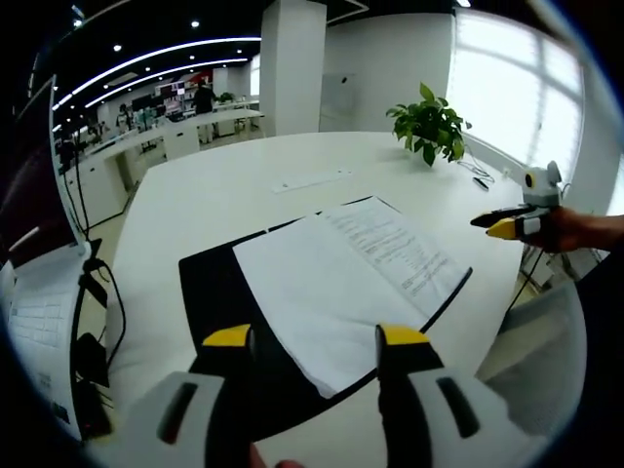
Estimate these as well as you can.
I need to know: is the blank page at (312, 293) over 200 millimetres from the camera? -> yes
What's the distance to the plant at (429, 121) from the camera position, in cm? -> 70.4 centimetres or so.
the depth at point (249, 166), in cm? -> The camera is 66.7 centimetres from point (249, 166).
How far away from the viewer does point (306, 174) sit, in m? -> 0.623 metres, roughly.
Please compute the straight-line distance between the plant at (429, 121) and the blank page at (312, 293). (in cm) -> Straight line: 88.0 centimetres.
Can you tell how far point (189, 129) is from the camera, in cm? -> Roughly 166.4 centimetres from the viewpoint.
